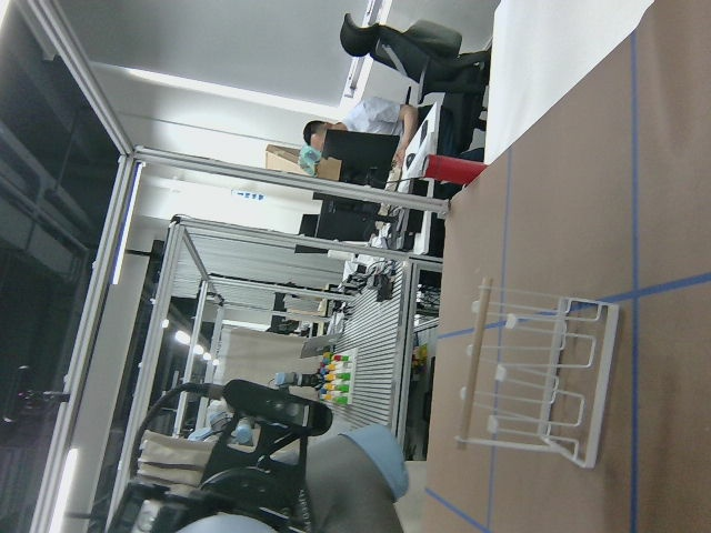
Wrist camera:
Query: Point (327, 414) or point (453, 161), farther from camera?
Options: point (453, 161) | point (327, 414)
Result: point (453, 161)
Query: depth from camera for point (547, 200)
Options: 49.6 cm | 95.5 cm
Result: 95.5 cm
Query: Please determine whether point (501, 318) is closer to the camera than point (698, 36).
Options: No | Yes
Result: No
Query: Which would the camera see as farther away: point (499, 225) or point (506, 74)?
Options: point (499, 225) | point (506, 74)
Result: point (506, 74)
